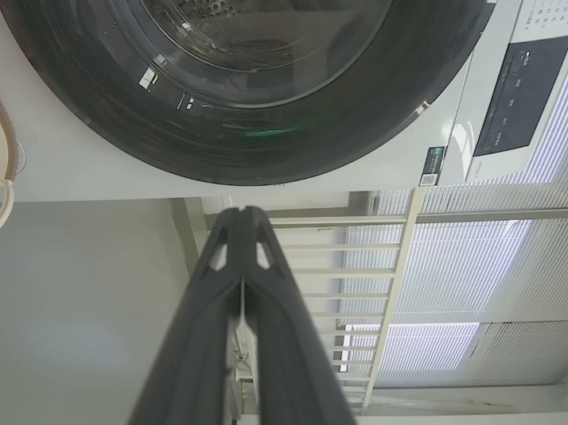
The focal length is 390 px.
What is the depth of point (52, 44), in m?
0.40
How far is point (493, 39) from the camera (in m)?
0.42
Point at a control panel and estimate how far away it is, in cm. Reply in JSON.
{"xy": [520, 92], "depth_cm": 45.8}
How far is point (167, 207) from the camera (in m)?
1.67
